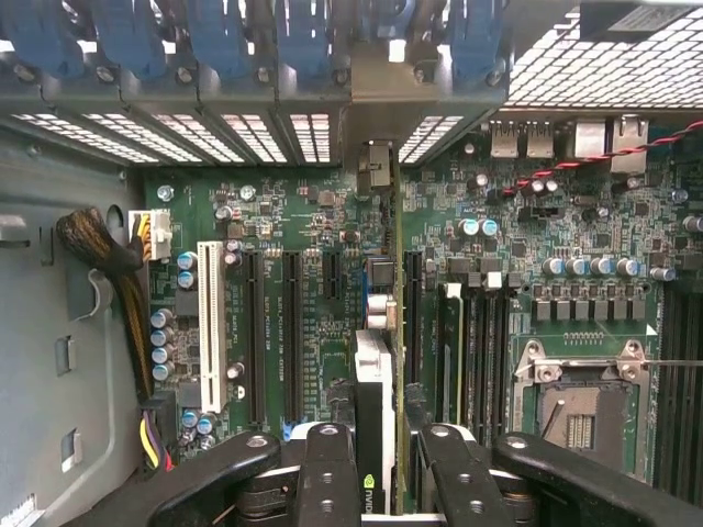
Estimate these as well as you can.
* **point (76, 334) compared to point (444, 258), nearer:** Point (76, 334).
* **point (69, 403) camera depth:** 7 in.
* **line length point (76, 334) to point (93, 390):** 1 in.
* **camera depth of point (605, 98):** 7 in.
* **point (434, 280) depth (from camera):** 9 in.
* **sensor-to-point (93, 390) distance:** 7 in.
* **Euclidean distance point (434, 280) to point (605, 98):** 4 in.
